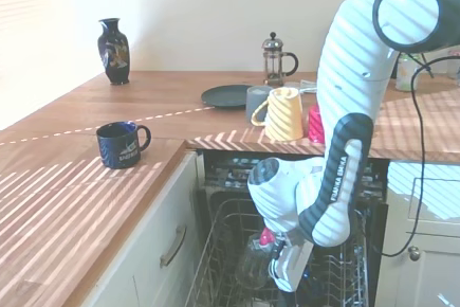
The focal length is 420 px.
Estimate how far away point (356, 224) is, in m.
0.710
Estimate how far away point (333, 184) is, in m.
0.667
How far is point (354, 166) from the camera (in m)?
0.654
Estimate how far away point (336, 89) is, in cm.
64.0
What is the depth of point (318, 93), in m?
0.677
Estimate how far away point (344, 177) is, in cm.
66.2
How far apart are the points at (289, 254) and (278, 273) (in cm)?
4.3
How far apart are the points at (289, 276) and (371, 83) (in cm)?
42.6
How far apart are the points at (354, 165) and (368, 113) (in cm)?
8.3
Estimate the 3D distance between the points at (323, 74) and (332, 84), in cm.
2.4
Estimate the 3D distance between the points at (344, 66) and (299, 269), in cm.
45.9
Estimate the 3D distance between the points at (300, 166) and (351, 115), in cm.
18.6
